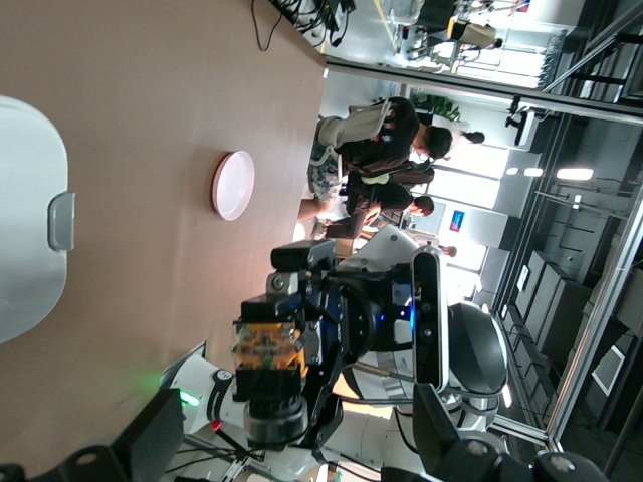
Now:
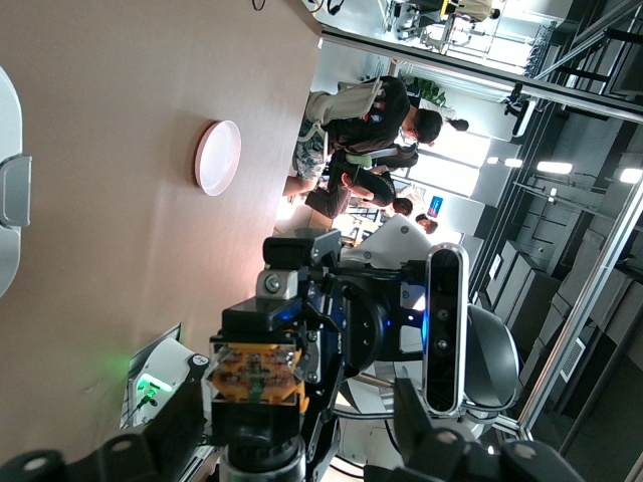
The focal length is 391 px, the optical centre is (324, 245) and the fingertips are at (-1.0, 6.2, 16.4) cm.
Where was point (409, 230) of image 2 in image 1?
[397, 238]
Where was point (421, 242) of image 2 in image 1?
[408, 248]
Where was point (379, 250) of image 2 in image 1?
[373, 257]
